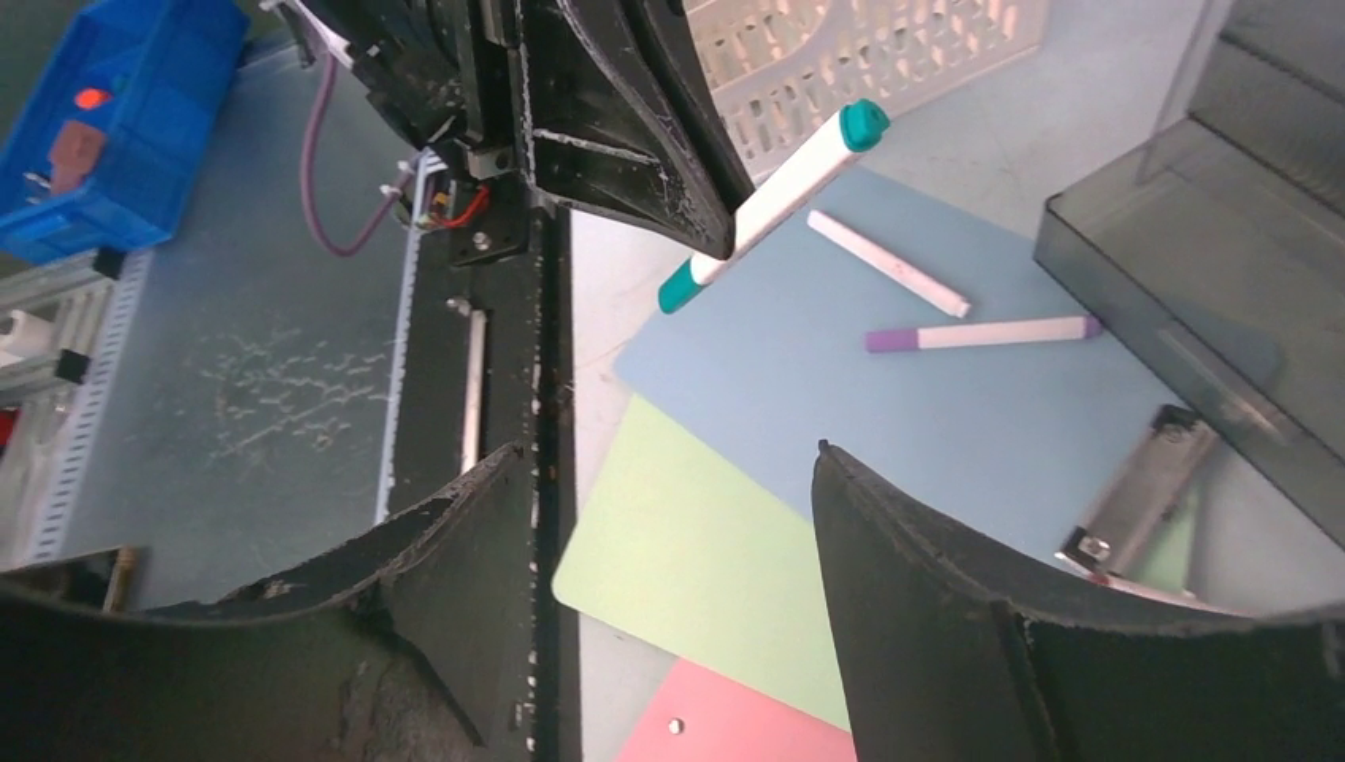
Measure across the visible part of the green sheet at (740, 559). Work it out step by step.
Real span ≈ 10.0 cm
Edge pixels: (694, 663), (770, 495)
Span in pixels = sqrt((770 - 694)^2 + (663 - 495)^2) = 184 px
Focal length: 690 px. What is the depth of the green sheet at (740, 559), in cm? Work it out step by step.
Distance from the camera = focal length * real span / span in pixels = 690 * 10.0 / 184 = 37.5 cm
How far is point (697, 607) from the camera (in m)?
0.38
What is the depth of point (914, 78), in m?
0.46
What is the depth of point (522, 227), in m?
0.54
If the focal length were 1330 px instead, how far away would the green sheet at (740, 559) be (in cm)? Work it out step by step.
Distance from the camera = focal length * real span / span in pixels = 1330 * 10.0 / 184 = 72.3 cm
